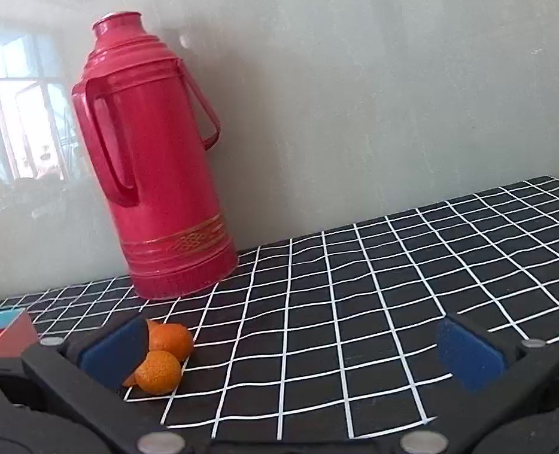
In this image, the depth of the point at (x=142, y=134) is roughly 18.8 in.
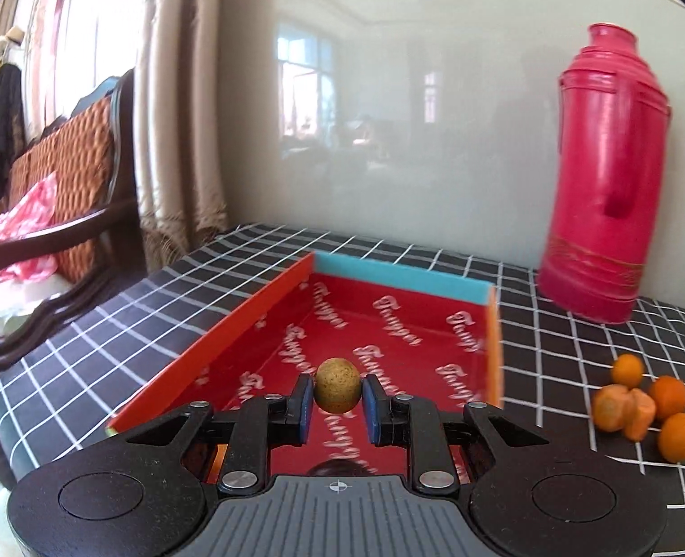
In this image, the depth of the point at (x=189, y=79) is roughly 18.7 in.
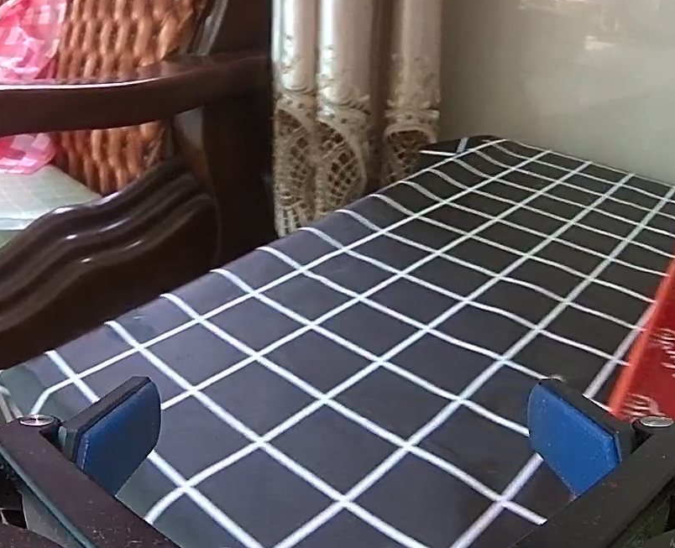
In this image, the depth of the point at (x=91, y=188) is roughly 33.4 in.
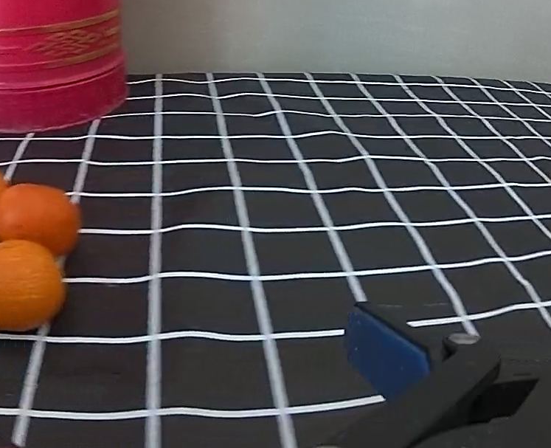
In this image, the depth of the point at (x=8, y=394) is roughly 6.8 in.
